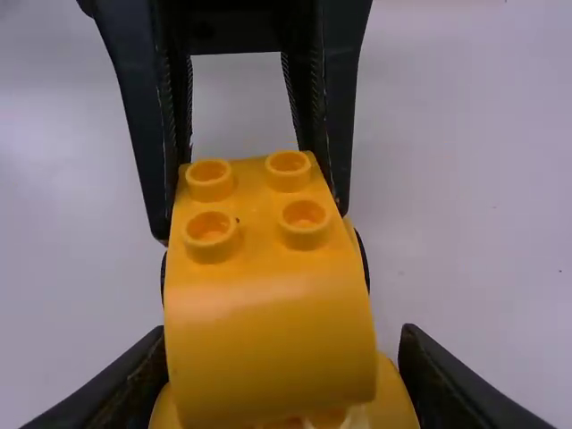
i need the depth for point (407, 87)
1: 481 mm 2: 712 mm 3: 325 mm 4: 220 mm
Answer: 4
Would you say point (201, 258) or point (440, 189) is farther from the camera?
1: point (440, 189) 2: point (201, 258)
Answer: 1
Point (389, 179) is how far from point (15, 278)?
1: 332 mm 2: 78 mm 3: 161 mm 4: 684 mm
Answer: 3
